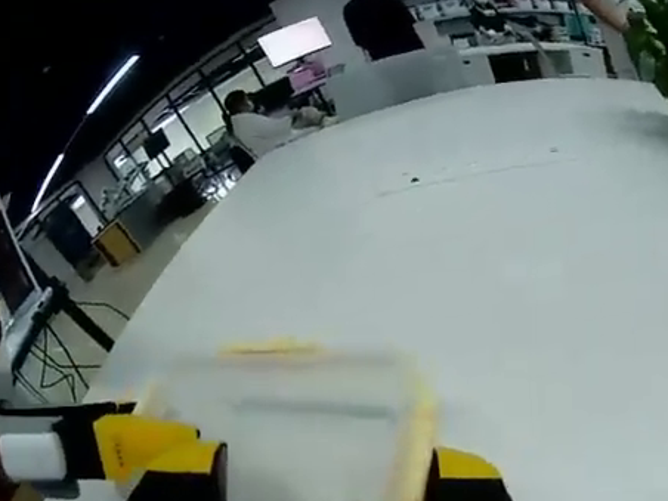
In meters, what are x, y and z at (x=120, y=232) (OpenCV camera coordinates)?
(-3.242, -0.393, 3.955)

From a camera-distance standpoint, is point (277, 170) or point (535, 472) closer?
point (535, 472)

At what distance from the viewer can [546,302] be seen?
0.18 m

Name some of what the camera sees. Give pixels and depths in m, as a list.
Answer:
- container (288, 439): 0.161 m

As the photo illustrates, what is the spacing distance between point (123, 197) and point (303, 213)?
5.36 meters

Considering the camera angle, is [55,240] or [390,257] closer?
[390,257]

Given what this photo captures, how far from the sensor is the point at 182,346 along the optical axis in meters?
0.33

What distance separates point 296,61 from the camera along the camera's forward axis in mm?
2613

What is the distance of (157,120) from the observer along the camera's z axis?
482.3cm

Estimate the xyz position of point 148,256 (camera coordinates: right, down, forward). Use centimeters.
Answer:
(-257.1, 0.4, 378.6)

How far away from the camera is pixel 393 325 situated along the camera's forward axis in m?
0.23

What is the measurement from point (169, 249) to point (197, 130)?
8.823 ft

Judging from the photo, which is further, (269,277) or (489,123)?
(489,123)

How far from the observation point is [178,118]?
192.22 inches

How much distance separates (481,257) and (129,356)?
0.47 meters

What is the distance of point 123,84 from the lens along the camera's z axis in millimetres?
3674

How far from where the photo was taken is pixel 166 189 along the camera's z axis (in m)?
4.64

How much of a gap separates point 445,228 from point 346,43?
4.42m
